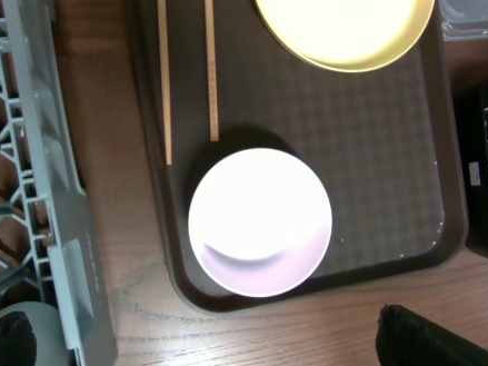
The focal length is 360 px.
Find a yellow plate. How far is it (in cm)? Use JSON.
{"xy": [348, 35], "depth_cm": 34.9}
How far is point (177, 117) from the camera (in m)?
0.330
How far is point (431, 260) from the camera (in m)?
0.362
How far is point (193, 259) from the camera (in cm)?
33.3
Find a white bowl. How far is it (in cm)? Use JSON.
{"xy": [259, 207], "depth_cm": 33.4}
